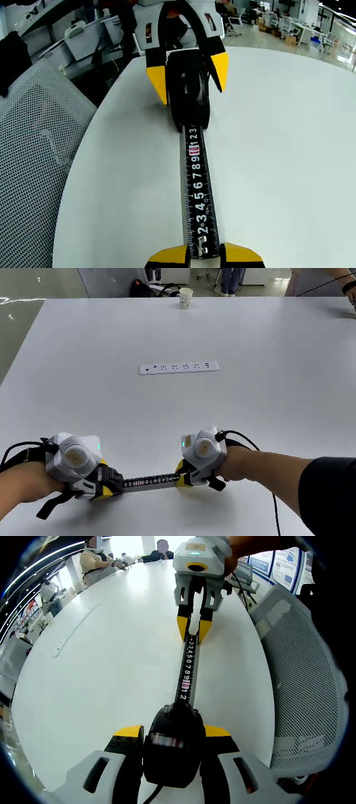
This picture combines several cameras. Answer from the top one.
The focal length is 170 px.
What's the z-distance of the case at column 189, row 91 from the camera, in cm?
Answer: ~18.7 centimeters
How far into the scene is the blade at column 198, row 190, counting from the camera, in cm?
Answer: ~13.7 centimeters
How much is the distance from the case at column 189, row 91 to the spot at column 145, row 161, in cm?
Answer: ~9.2 centimeters
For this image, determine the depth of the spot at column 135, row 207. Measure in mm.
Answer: ~147 millimeters
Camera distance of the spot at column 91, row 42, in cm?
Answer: ~103.8 centimeters
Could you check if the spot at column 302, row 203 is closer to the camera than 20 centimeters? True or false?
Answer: true
